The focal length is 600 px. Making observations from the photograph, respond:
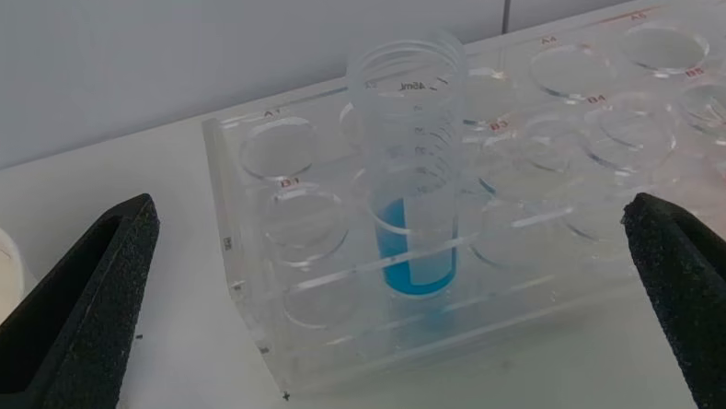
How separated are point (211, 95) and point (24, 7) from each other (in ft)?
0.33

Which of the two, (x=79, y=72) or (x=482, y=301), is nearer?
(x=482, y=301)

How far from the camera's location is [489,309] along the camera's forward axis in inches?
9.69

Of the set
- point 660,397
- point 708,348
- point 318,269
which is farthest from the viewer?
point 660,397

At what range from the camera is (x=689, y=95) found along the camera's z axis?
0.749 ft

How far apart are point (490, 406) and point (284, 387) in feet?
0.27

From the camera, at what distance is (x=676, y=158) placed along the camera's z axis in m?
0.22

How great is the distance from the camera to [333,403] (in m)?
0.23

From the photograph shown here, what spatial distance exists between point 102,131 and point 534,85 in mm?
240

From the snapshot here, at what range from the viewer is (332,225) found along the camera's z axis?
0.21m

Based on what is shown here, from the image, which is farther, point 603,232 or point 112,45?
point 112,45

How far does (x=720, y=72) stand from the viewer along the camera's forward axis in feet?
0.75

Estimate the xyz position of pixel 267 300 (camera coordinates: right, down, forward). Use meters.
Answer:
(-0.031, 0.031, 0.189)

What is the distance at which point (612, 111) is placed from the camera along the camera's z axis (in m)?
0.22

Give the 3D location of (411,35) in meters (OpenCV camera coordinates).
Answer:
(0.028, -0.097, 0.349)

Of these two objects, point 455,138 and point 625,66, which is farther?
point 625,66

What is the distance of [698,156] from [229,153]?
176 mm

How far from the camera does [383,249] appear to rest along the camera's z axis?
0.20 metres

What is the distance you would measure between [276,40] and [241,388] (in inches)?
7.30

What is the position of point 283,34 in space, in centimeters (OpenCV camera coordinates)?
(-4.3, -9.2, 32.5)

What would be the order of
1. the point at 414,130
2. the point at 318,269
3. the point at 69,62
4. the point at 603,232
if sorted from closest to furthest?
the point at 414,130 → the point at 318,269 → the point at 603,232 → the point at 69,62

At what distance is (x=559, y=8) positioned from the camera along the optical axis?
36.8 centimetres

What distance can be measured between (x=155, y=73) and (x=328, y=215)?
0.17 meters
